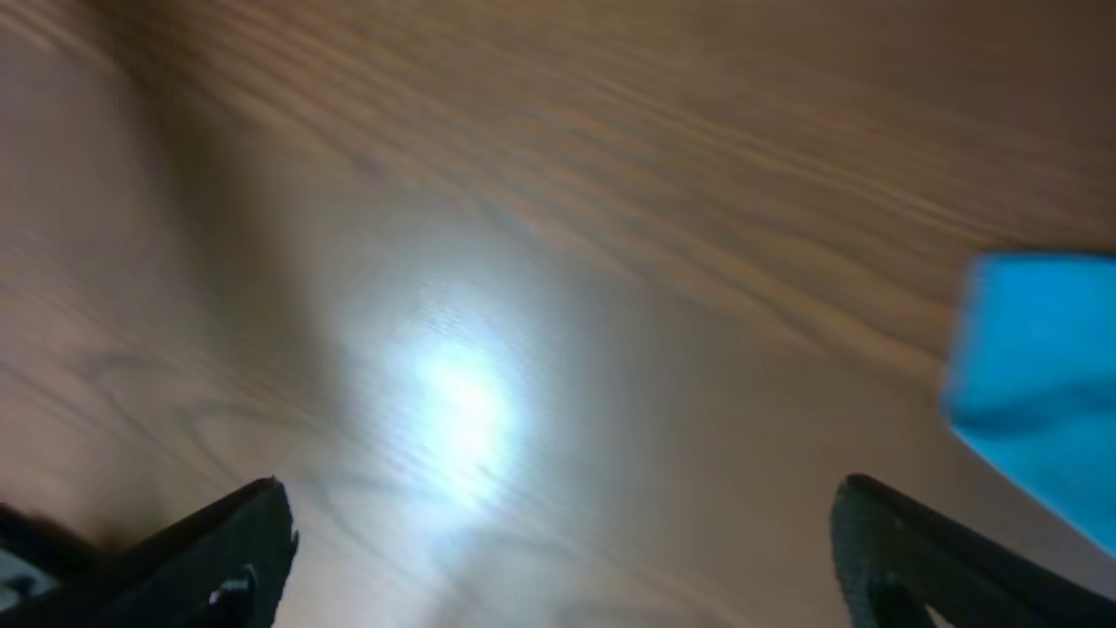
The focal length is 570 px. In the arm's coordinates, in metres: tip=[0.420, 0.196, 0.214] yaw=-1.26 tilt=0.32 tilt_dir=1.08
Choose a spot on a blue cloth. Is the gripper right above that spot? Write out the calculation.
Blue cloth: pixel (1033, 368)
Going straight down, the gripper lands at: (647, 297)
Gap right in the image: about 0.183 m
Gap up in the image: about -0.024 m
Image right, in the arm's axes = (cos(yaw), sin(yaw)) = (cos(-1.26), sin(-1.26)) = (0.306, -0.952)
Image up, in the arm's axes = (-sin(yaw), cos(yaw)) = (0.952, 0.306)
Move = gap right * image right + gap up * image up = 0.183 * (0.306, -0.952) + (-0.024) * (0.952, 0.306) = (0.033, -0.182) m
Target = tip + move = (0.420, 0.196) + (0.033, -0.182) = (0.453, 0.014) m
Distance to move = sqrt(0.033^2 + (-0.182)^2) = 0.185 m
Lined up (within 0.02 m)? 0.185 >= 0.02, so no
